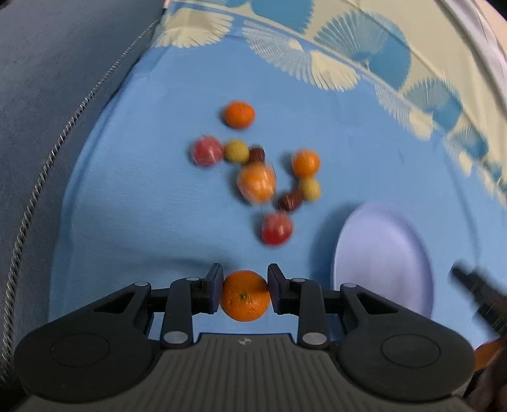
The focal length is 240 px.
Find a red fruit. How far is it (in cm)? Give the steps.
Location: (276, 229)
Edge pixels: (276, 212), (276, 246)
Size in the image = 246 - 212 = 34 px
Actual size ≈ 3.2 cm
Distance from the camera = focal length · actual size / size in the image = 240 · 3.2 / 34 = 22.6 cm
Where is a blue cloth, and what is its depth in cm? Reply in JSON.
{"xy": [143, 206], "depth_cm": 20.4}
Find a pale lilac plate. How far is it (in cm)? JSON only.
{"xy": [383, 254], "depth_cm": 26.6}
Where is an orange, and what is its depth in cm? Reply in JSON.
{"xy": [245, 296], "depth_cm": 13.3}
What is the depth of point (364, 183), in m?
0.311
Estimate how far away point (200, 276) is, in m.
0.197
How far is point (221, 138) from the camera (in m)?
0.264
